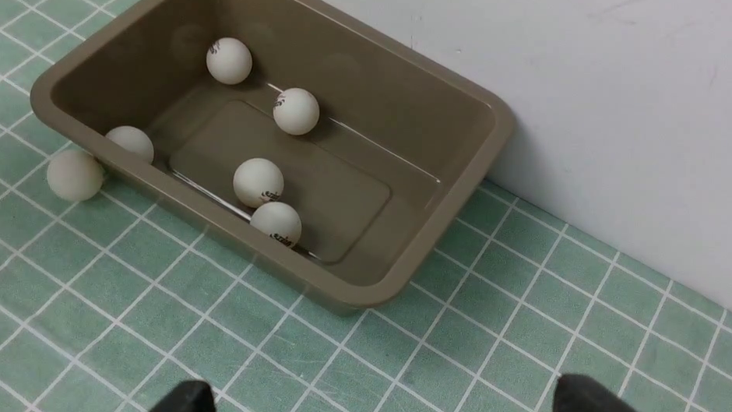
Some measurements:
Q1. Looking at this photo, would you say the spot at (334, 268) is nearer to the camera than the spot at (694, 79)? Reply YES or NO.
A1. NO

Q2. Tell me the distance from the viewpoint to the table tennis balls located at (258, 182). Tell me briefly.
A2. I'd estimate 0.563 m.

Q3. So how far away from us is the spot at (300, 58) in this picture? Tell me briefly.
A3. Estimated at 0.630 m.

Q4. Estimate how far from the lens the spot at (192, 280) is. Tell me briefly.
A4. About 0.535 m.

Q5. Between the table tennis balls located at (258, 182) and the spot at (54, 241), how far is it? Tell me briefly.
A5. Straight line: 0.161 m.

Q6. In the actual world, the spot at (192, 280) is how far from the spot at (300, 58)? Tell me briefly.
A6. roughly 0.222 m

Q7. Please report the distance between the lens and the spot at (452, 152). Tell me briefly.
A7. 0.601 m from the camera.

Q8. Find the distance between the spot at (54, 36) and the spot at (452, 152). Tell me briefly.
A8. About 0.382 m, straight-line.

